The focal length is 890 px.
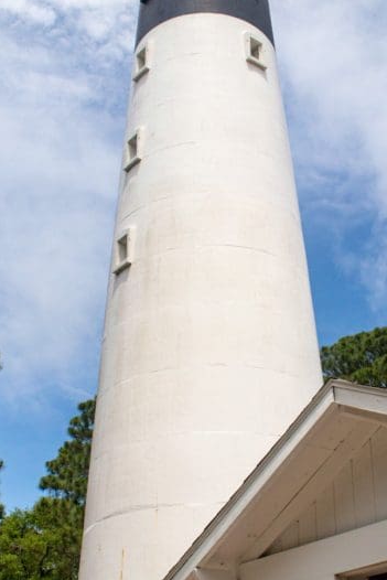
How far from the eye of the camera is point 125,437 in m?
14.2

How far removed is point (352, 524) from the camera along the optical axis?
5.64 m

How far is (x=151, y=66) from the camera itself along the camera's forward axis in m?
17.9

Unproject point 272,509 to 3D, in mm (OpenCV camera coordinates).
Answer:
(556, 1542, 6094)

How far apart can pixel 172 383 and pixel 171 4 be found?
8393 millimetres

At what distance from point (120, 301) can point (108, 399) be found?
5.86ft

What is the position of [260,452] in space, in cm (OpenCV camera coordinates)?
(104, 252, 1356)

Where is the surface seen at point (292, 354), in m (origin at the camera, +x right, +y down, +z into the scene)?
(1.67, 1.09, 14.81)

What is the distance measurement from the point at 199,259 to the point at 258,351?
1.90m

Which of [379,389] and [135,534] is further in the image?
[135,534]

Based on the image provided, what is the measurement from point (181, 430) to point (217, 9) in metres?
8.93

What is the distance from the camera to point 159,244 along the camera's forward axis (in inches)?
612

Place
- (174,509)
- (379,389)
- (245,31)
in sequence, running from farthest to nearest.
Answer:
(245,31) > (174,509) > (379,389)

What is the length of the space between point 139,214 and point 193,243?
4.73 ft

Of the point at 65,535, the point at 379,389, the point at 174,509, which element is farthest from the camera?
the point at 65,535

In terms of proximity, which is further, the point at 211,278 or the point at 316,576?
the point at 211,278

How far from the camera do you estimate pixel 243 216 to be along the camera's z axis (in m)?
15.6

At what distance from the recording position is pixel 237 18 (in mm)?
18175

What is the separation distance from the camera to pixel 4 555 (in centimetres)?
2737

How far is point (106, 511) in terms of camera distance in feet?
45.5

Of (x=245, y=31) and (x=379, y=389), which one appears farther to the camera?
(x=245, y=31)

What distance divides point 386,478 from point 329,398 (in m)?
0.64

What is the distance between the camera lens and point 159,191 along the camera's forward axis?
16.1 meters
